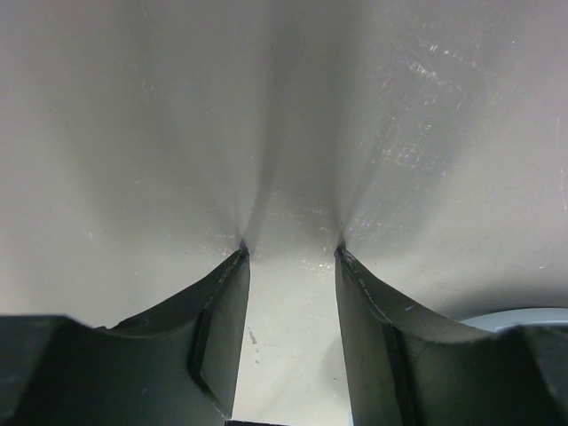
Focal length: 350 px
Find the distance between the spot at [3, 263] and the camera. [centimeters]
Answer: 16.1
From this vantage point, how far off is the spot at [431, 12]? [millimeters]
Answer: 84
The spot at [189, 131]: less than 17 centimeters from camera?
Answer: Yes.
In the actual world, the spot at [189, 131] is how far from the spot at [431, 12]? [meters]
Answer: 0.075
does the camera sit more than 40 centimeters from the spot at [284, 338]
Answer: No.
